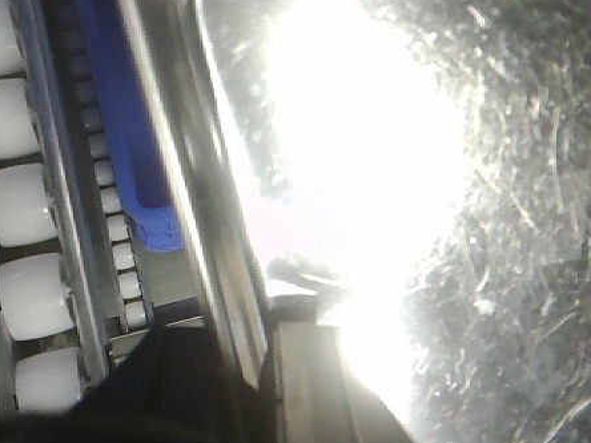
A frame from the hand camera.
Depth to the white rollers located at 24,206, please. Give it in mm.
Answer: 270 mm
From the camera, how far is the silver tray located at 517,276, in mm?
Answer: 151 mm
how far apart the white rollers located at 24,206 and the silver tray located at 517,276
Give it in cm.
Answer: 20.2 cm
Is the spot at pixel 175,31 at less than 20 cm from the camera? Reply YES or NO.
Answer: YES
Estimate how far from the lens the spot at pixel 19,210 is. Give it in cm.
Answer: 27.0 cm
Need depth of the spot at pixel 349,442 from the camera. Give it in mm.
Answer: 83 mm
